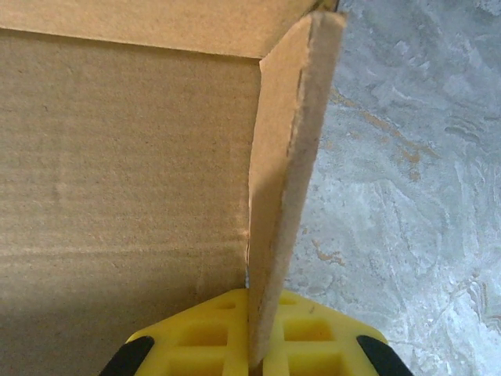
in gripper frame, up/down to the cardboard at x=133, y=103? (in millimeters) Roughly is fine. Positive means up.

56

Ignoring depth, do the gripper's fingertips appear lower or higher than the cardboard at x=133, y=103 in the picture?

lower

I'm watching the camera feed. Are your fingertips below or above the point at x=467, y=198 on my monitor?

below

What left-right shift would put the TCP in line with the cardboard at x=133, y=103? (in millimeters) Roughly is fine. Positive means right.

-35

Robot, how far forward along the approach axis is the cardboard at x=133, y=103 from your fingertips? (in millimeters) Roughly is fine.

20

